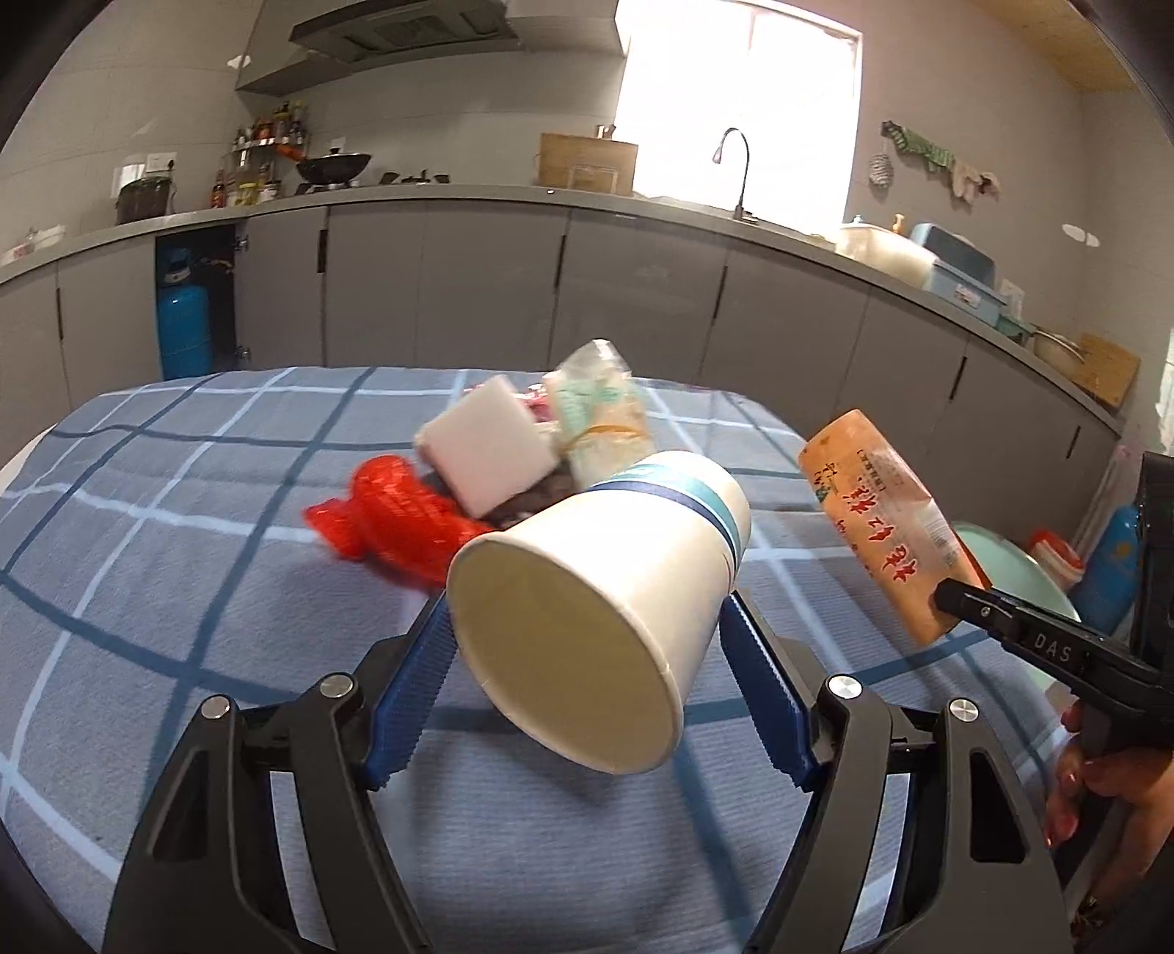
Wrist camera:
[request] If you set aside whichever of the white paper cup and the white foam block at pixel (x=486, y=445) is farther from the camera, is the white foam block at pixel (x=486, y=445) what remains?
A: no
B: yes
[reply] A
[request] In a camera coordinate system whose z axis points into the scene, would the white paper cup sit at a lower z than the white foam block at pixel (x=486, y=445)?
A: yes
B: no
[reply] A
